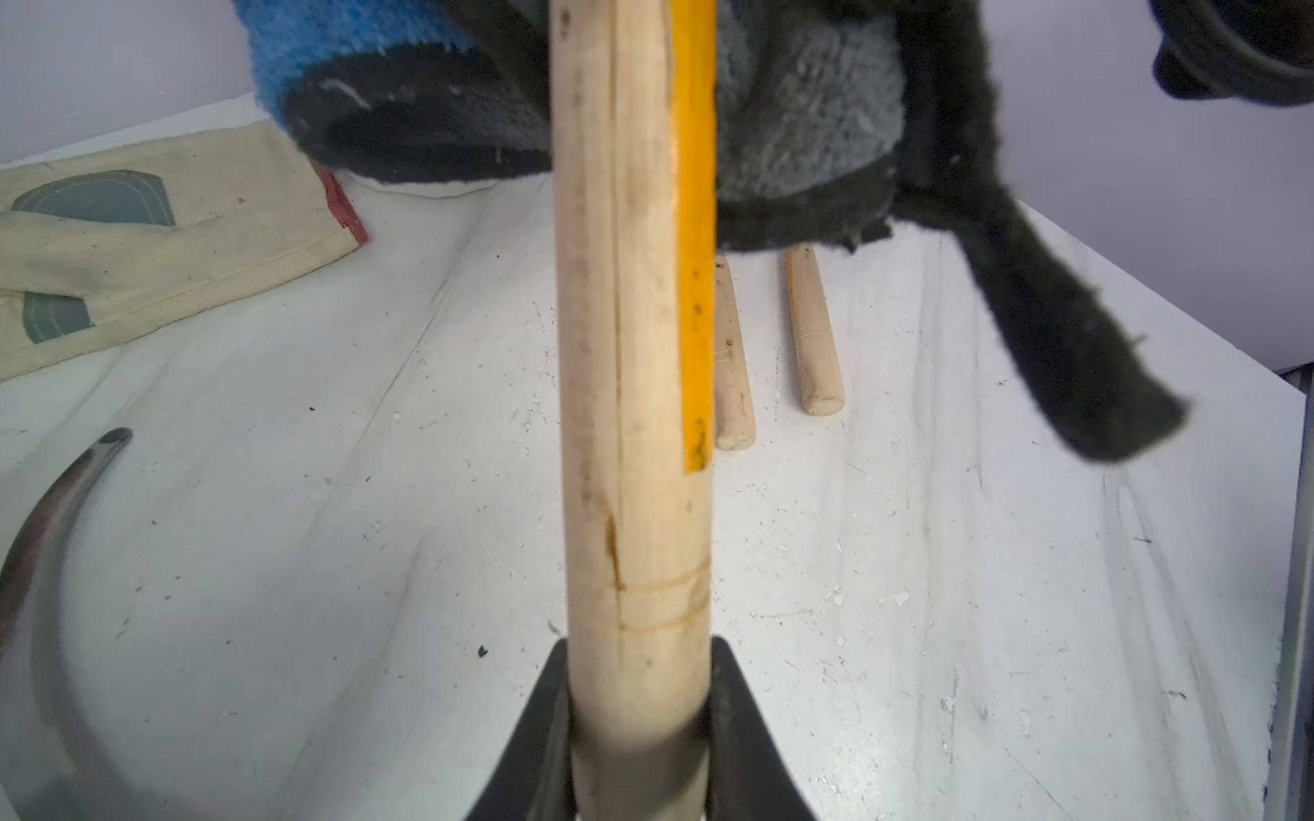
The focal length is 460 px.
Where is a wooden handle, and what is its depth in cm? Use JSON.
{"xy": [632, 49], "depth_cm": 5.5}
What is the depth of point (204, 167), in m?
0.282
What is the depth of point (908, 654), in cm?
23.3
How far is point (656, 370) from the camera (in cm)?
6.0
